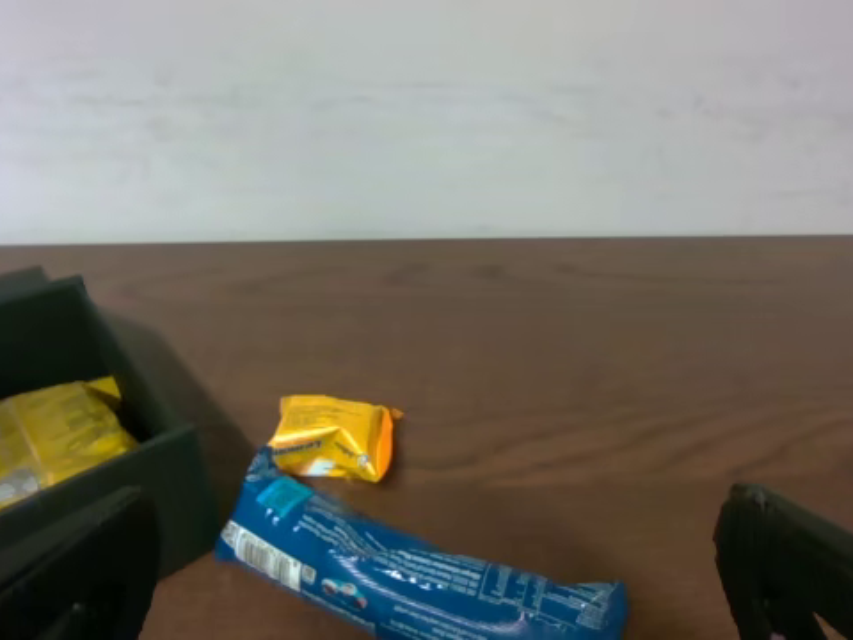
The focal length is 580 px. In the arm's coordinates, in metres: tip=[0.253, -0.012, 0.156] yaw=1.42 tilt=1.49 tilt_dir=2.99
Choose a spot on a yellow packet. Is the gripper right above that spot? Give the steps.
Yellow packet: at (329, 443)
Spot straight below the gripper: below the image
Error right in the image ≈ -0.059 m
Error up in the image ≈ 0.170 m
Image right, in the arm's axes = (cos(yaw), sin(yaw)) = (cos(1.42), sin(1.42)) = (0.150, 0.989)
Image up, in the arm's axes = (-sin(yaw), cos(yaw)) = (-0.989, 0.150)
Move = error right · image right + error up · image up = -0.059 · (0.150, 0.989) + 0.170 · (-0.989, 0.150) = (-0.177, -0.033) m
New position = tip + move = (0.253, -0.012) + (-0.177, -0.033) = (0.076, -0.045) m
Length of the move = √((-0.177)² + (-0.033)²) = 0.180 m
Lined up (within 0.02 m)? 0.180 ≥ 0.02, so no
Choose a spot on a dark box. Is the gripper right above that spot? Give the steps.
Dark box: at (6, 336)
Spot straight below the gripper: below the image
Error right in the image ≈ -0.256 m
Error up in the image ≈ 0.223 m
Image right, in the arm's axes = (cos(yaw), sin(yaw)) = (cos(1.42), sin(1.42)) = (0.150, 0.989)
Image up, in the arm's axes = (-sin(yaw), cos(yaw)) = (-0.989, 0.150)
Move = error right · image right + error up · image up = -0.256 · (0.150, 0.989) + 0.223 · (-0.989, 0.150) = (-0.259, -0.220) m
New position = tip + move = (0.253, -0.012) + (-0.259, -0.220) = (-0.006, -0.232) m
Length of the move = √((-0.259)² + (-0.220)²) = 0.340 m
Lined up (within 0.02 m)? 0.340 ≥ 0.02, so no
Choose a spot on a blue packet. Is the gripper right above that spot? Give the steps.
Blue packet: at (413, 592)
Spot straight below the gripper: below the image
Error right in the image ≈ -0.011 m
Error up in the image ≈ 0.077 m
Image right, in the arm's axes = (cos(yaw), sin(yaw)) = (cos(1.42), sin(1.42)) = (0.150, 0.989)
Image up, in the arm's axes = (-sin(yaw), cos(yaw)) = (-0.989, 0.150)
Move = error right · image right + error up · image up = -0.011 · (0.150, 0.989) + 0.077 · (-0.989, 0.150) = (-0.078, 0.001) m
New position = tip + move = (0.253, -0.012) + (-0.078, 0.001) = (0.175, -0.011) m
Length of the move = √((-0.078)² + 0.001²) = 0.078 m
Lined up (within 0.02 m)? 0.078 ≥ 0.02, so no
